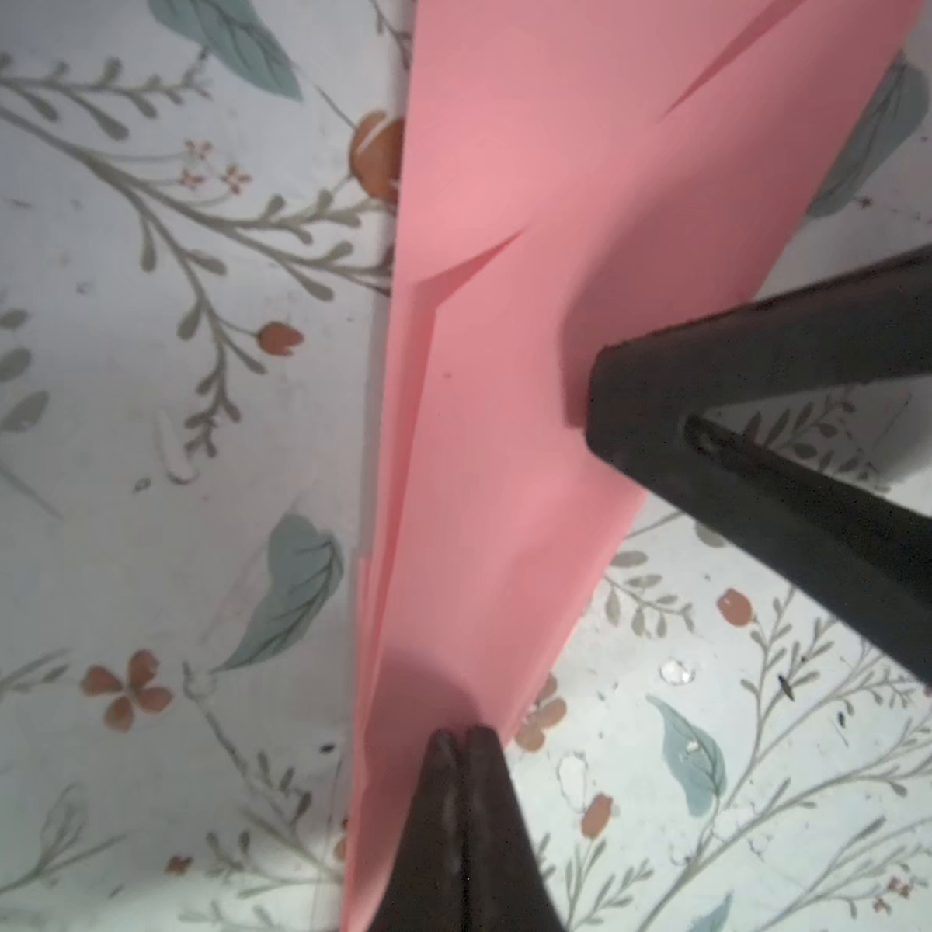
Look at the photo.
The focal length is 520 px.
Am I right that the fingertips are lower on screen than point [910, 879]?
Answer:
no
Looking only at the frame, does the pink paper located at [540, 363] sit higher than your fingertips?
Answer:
yes
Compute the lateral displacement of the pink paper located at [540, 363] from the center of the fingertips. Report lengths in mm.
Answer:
right by 13 mm
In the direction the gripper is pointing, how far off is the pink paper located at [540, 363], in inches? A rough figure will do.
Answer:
approximately 1 in
